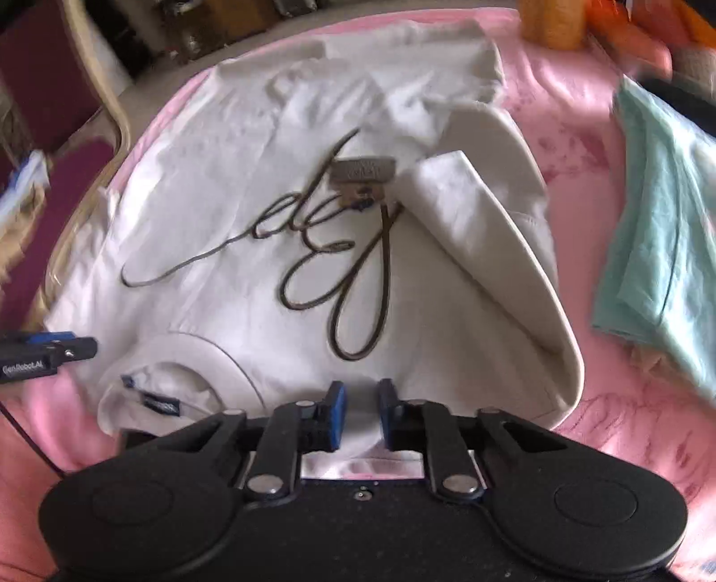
> From the camera, how far is the surface at x=565, y=348, in metres?
0.14
> From the camera, how far is the surface at x=543, y=387, in metres?
0.14
> From the camera, how far is the surface at x=113, y=380, in metres?
0.18
> From the camera, how far is the white t-shirt seen at x=268, y=188, in metres?
0.24
